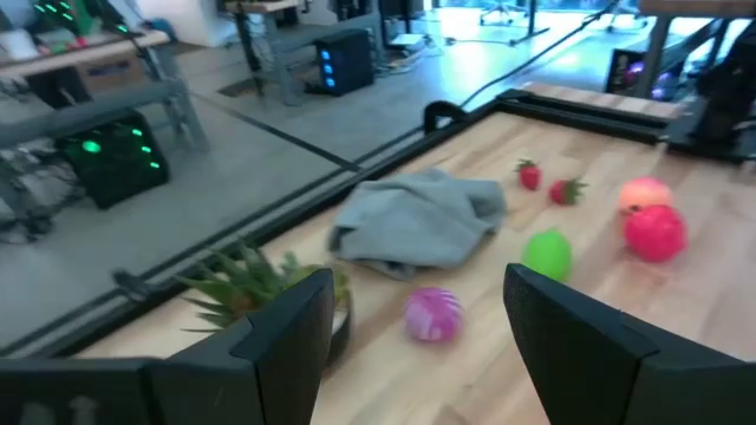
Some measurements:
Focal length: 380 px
(1) how far away is the round green cabbage-like toy from the gripper's fingertips in x, y and z? use cm and camera axes x right, y down, z forward, measuring from the fingertips.
Solution: (15.9, 2.0, 28.1)
